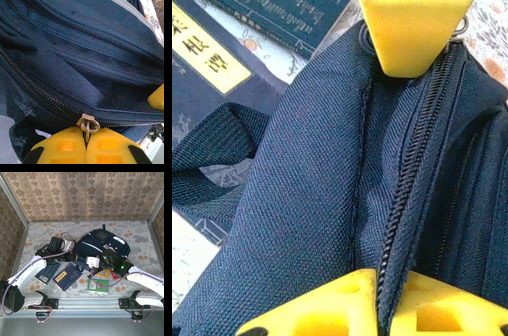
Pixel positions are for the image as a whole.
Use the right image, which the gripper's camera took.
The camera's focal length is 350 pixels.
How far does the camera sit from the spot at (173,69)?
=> 27.5 centimetres
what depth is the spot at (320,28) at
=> 34.7 centimetres
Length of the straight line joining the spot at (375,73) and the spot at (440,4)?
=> 3.7 centimetres
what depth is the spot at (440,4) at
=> 9.9 centimetres
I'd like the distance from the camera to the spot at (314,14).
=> 35.1 centimetres
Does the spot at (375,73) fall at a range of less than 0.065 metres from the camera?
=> No
